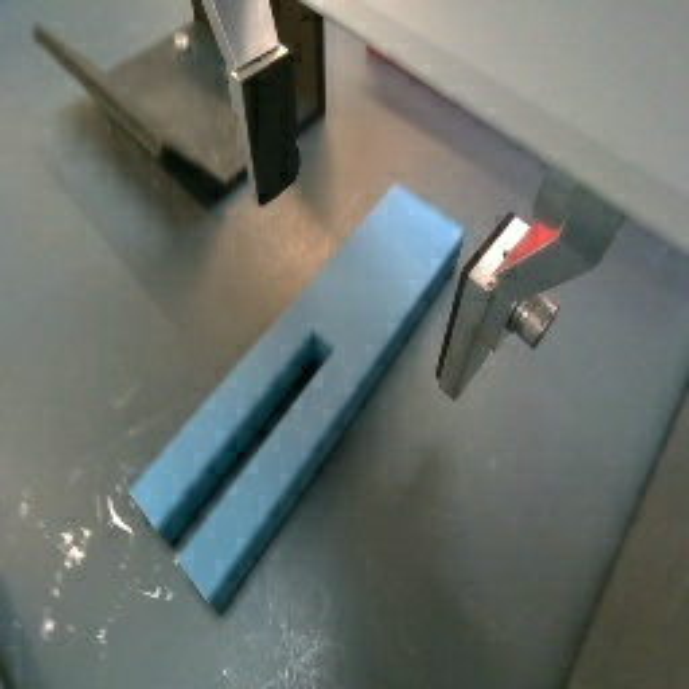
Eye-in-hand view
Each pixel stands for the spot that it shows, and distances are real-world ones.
1. Between the point at column 267, row 399 and the point at column 440, row 625, how far is it?
Measured in 3D, the distance from the point at column 440, row 625 to the point at column 267, row 399 is 3 inches.
2. I'd like the distance from the camera to the point at column 267, row 399.
The distance between the lens and the point at column 267, row 399 is 6 inches.
3. How far does the point at column 440, row 625 lie from the point of view of this shot?
The camera is separated from the point at column 440, row 625 by 5 inches.
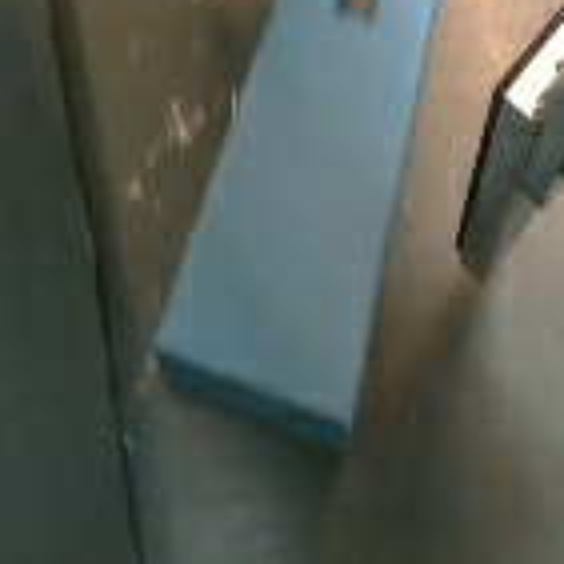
4. Between the point at column 242, row 90 and the point at column 282, row 102, how far is it?
Measured in 3D, the distance from the point at column 282, row 102 to the point at column 242, row 90 is 1 inch.
5. I'd like the distance from the camera to the point at column 2, row 398.
The distance between the lens and the point at column 2, row 398 is 4 inches.
6. How far does the point at column 242, row 90 lie from the point of view of this shot?
The camera is separated from the point at column 242, row 90 by 6 inches.
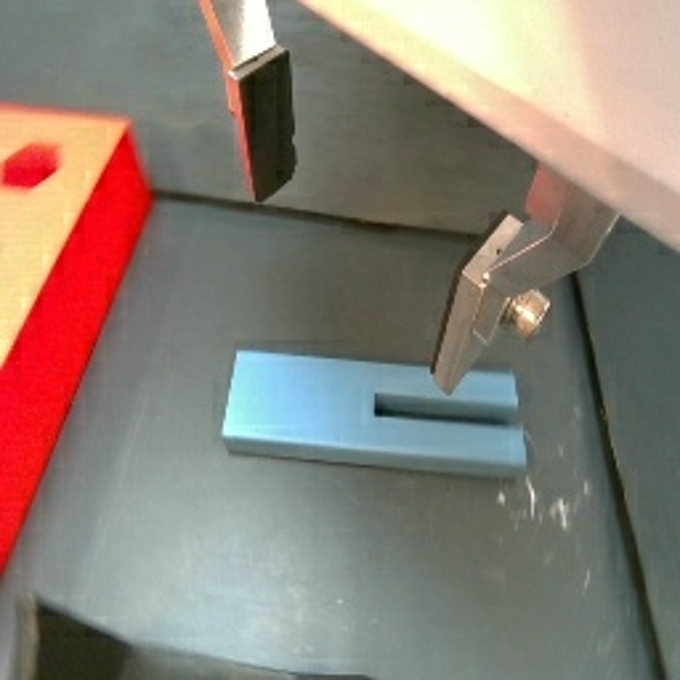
7. Between the point at column 391, row 423 and the point at column 309, row 150, how far is it?
Measured in 3D, the distance from the point at column 309, row 150 to the point at column 391, row 423 is 6 inches.
8. I'd like the distance from the camera to the point at column 104, row 203.
The distance between the lens and the point at column 104, row 203 is 10 inches.
9. How far does the point at column 285, row 33 lie from the point of view of this shot?
The camera is separated from the point at column 285, row 33 by 11 inches.
